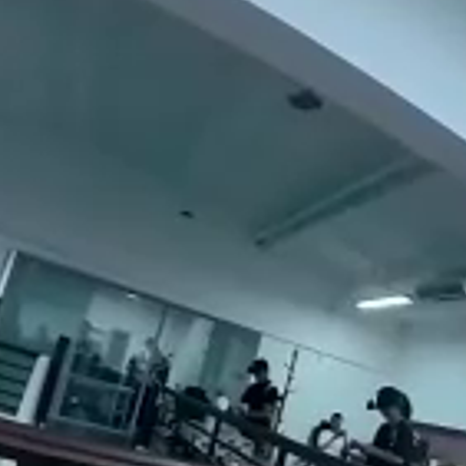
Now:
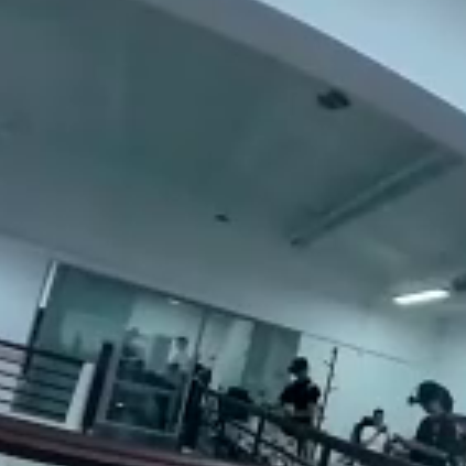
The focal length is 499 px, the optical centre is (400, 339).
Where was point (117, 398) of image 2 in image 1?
[71, 393]
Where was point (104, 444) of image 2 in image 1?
[58, 439]
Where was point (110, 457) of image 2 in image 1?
[65, 453]
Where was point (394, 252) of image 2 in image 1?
[359, 257]
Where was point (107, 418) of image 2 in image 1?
[60, 413]
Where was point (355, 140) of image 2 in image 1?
[325, 142]
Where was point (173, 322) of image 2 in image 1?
[131, 317]
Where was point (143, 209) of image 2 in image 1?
[107, 201]
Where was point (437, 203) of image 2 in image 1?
[404, 210]
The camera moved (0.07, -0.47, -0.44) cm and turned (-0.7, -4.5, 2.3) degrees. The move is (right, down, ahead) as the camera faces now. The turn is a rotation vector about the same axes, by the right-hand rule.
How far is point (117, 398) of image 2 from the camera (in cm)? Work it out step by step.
Match in image 1: (71, 393)
Lens distortion: too large to triangulate
Estimated depth ≈ 584.2 cm
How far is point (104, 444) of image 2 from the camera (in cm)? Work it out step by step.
Match in image 1: (58, 439)
Lens distortion: too large to triangulate
Estimated depth ≈ 104.4 cm
